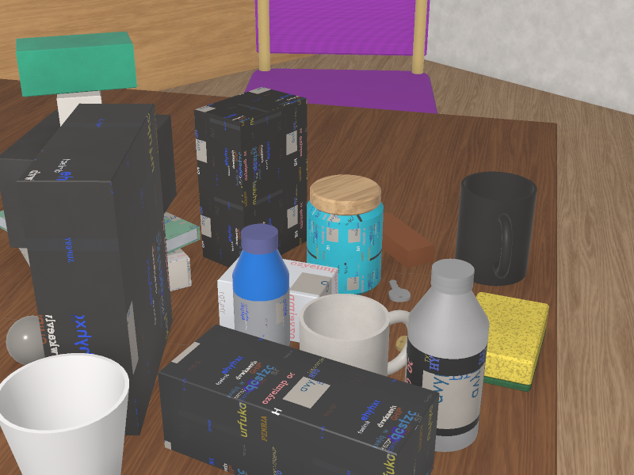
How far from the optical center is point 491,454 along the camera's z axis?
0.652 m

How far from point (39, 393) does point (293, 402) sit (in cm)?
18.6

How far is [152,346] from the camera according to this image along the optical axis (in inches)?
28.32

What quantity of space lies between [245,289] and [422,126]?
68.3cm

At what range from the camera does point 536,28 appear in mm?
3509

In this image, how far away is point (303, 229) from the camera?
3.135 ft

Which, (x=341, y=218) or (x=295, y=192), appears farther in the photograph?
(x=295, y=192)

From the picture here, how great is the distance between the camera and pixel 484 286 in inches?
34.58

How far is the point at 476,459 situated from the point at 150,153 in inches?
13.79

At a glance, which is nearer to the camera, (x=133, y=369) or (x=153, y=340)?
(x=133, y=369)

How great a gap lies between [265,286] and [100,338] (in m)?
0.139

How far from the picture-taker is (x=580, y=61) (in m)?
3.405

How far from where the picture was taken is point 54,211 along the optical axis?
0.585 metres

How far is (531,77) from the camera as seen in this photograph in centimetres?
359.8

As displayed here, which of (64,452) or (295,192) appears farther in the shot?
(295,192)

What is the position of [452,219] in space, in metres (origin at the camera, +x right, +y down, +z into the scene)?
(0.160, -0.021, 1.020)

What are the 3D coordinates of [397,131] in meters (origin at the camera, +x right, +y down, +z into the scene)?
(0.120, -0.159, 1.295)
